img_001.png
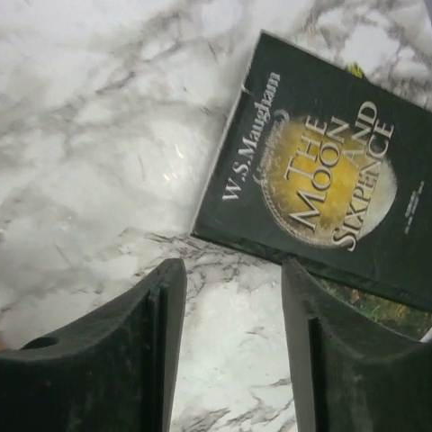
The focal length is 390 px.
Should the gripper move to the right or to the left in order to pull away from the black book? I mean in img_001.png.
left
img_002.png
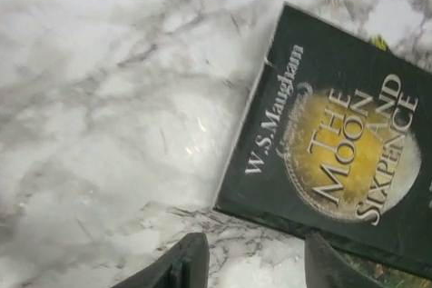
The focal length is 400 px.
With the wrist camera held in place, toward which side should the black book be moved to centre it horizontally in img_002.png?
left
